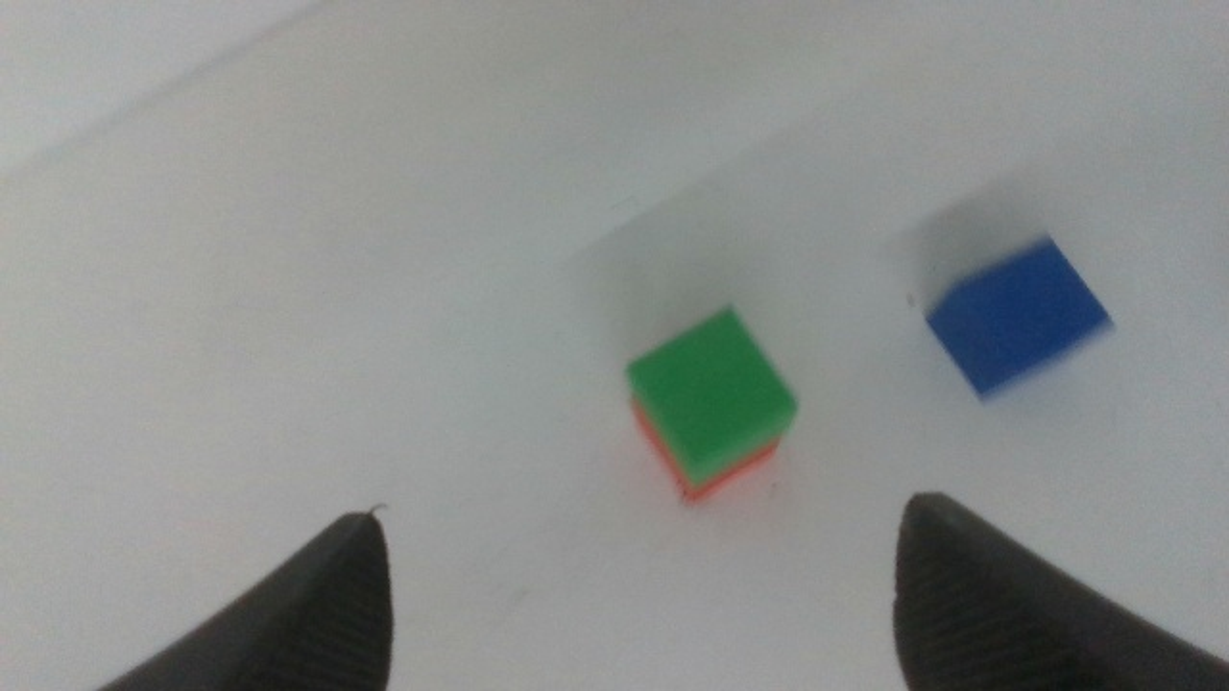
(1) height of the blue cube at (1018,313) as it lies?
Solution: It's 2.2 inches tall.
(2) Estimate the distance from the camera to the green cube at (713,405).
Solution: Roughly 13.0 inches.
